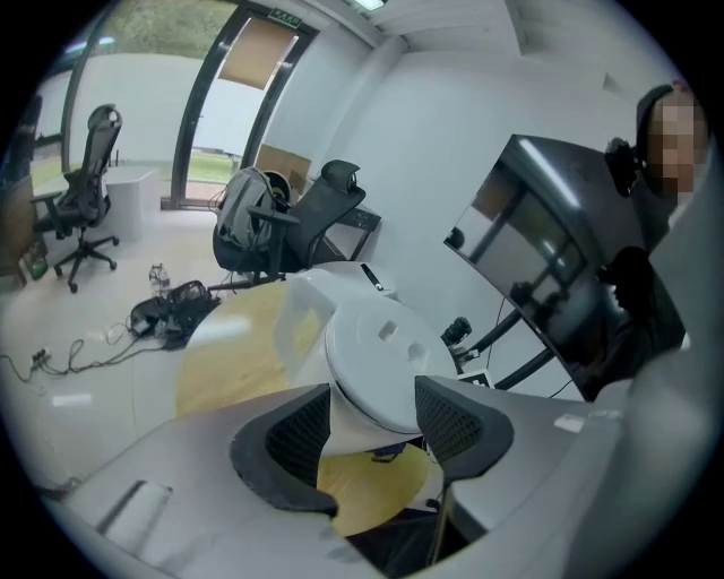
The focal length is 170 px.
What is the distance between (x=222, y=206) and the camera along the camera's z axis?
2.131 feet

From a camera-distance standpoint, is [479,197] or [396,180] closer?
[479,197]

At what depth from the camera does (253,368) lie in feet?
0.850

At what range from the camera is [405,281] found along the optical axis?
124.7cm

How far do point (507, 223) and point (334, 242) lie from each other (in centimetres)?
147.6

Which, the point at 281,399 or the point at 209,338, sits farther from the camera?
the point at 209,338

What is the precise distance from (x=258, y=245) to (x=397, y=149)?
4.262 feet

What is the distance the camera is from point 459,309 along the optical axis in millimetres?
976

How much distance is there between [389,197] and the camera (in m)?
1.277

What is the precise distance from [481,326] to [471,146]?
1147mm

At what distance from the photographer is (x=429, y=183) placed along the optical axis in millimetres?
1040

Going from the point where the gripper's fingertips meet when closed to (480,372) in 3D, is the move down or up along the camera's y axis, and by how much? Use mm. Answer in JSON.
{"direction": "down", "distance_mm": 74}

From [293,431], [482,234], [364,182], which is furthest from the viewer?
[364,182]

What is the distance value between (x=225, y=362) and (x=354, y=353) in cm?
28.1

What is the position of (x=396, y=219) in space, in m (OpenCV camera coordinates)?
(0.234, -0.553, 1.259)

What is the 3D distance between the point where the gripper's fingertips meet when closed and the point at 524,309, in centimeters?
63.1

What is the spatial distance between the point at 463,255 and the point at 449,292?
0.353m

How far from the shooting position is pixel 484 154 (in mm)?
755

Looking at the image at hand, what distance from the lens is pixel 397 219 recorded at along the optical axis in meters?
1.250

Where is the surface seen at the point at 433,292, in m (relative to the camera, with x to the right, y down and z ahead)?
(0.451, 0.010, 1.096)

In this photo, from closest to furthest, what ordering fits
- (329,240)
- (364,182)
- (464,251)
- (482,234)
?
(482,234)
(464,251)
(364,182)
(329,240)

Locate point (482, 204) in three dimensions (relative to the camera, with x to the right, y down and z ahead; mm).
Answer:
(543, -407, 657)

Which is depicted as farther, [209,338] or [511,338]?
[511,338]

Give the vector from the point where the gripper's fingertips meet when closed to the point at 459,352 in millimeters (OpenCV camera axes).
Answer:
(386, 206, 536)

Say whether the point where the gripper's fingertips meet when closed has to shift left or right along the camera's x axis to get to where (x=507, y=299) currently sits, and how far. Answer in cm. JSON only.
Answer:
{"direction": "right", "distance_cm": 50.7}

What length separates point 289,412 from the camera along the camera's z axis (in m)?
0.065

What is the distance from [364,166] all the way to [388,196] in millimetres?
469
